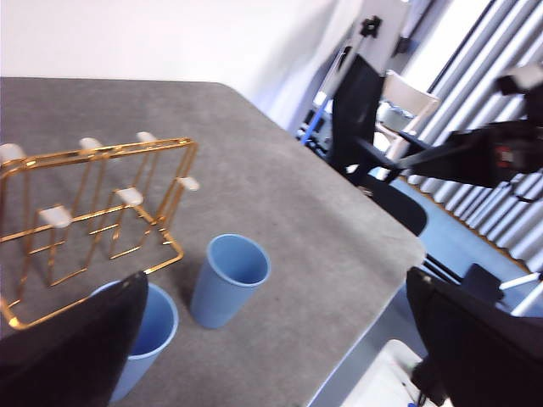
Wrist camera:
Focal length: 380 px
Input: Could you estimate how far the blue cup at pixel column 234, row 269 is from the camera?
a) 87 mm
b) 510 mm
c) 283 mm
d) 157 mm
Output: b
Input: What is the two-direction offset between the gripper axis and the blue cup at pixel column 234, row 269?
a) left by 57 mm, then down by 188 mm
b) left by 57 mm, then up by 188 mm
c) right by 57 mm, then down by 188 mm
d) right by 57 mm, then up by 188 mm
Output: a
